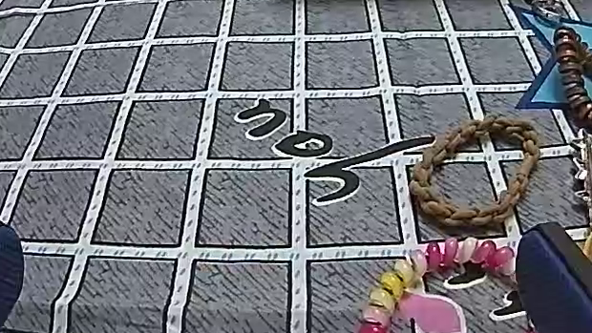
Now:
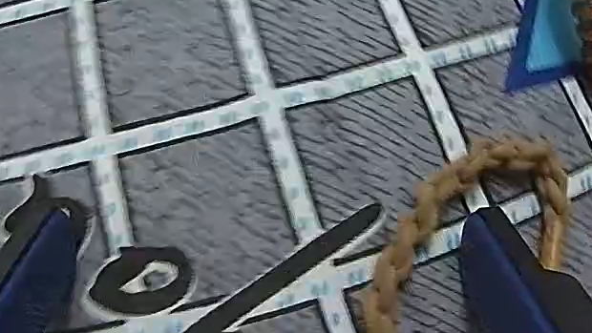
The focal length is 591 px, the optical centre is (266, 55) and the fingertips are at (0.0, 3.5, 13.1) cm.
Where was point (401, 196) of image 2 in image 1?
[446, 135]
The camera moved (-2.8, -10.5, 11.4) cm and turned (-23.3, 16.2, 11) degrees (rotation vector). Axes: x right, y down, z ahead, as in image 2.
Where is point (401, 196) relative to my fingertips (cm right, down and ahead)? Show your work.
Match in image 1: (446, 135)
Lens distortion: small
With the camera's turn undone = (446, 135) rotated by (23.3, -16.2, -11) degrees = (264, -128)
Shift in y = -128 - 196 = -324 px
Pixels from centre = -128 - 55 = -183 px
Depth = (focal length * move down - pixels from centre * move ahead) / shift = (591 * (-10.5) - (-183) * 11.4) / (-324) = (-6205.5 - (-2086.2)) / (-324) = -4119.3 / (-324) = 12.7 cm
Right of the camera ~ 3.0 cm
Down from the camera ~ 3.2 cm
Offset = (right, down, depth) - fingertips = (3.0, 3.2, 12.7) - (0.0, 3.5, 13.1) = (3.0, -0.3, -0.4) cm
Between the fingers? maybe
